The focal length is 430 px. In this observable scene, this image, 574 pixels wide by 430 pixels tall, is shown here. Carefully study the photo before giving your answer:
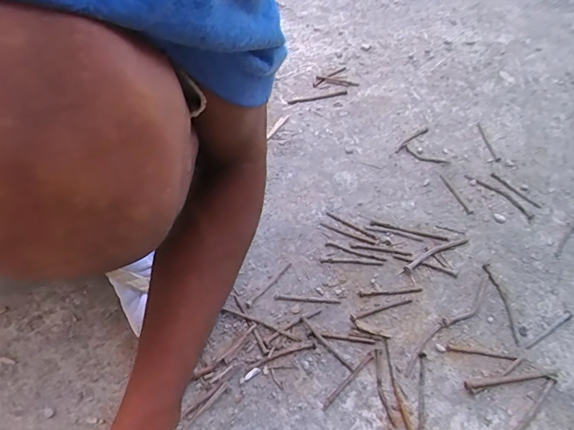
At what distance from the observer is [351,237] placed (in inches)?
21.09

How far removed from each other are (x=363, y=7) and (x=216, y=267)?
2.433 ft

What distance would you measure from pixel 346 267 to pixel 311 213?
9.0 centimetres

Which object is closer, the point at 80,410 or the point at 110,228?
the point at 110,228

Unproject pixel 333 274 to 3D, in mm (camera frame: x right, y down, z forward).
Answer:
(55, 70, 504)

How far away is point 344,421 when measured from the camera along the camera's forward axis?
0.41 meters

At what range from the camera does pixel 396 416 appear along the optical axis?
0.41 m

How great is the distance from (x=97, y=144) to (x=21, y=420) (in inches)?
15.49

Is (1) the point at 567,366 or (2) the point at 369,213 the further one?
(2) the point at 369,213

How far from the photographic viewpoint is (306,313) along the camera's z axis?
1.543 feet

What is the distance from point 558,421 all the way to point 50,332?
521 millimetres

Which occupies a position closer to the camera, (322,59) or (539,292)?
(539,292)

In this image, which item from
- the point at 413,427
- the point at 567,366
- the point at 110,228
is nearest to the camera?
the point at 110,228

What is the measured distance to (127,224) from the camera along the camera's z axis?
0.15m

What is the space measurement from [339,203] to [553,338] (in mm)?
286

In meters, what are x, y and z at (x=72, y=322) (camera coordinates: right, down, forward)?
(-0.231, 0.116, 0.460)

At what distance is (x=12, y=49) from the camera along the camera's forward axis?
0.12 metres

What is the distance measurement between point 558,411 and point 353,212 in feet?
0.99

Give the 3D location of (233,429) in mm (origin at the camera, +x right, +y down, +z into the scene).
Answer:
(-51, 202, 401)

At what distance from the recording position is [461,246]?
0.53 metres

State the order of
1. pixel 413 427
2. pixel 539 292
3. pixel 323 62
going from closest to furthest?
pixel 413 427
pixel 539 292
pixel 323 62

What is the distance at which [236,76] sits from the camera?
0.22m

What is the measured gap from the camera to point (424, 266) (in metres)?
0.51
